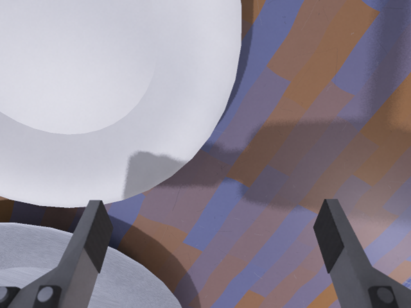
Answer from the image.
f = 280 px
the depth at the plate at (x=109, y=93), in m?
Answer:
~0.148 m.
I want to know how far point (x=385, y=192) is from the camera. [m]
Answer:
~0.189 m.
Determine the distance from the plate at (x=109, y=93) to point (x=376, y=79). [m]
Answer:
~0.146 m.
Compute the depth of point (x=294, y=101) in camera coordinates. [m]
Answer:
~0.159 m.
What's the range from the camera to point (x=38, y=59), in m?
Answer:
~0.139 m.
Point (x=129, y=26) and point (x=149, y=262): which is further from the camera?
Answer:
Point (x=149, y=262).
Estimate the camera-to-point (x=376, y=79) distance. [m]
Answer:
~0.157 m.
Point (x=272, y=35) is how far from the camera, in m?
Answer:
~0.144 m.
